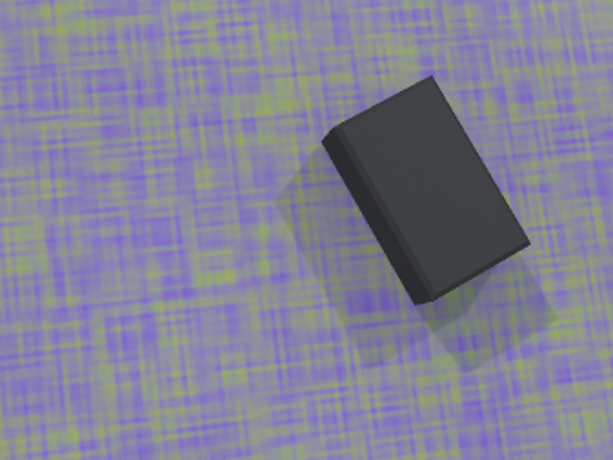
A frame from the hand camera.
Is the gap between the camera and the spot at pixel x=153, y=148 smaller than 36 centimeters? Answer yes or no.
yes
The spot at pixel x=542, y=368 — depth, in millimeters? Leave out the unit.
195
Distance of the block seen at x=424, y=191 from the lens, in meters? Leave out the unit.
0.181
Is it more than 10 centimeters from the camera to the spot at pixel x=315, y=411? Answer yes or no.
yes
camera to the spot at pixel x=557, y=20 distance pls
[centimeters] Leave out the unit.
20.7
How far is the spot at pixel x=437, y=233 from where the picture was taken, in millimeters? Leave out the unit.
180
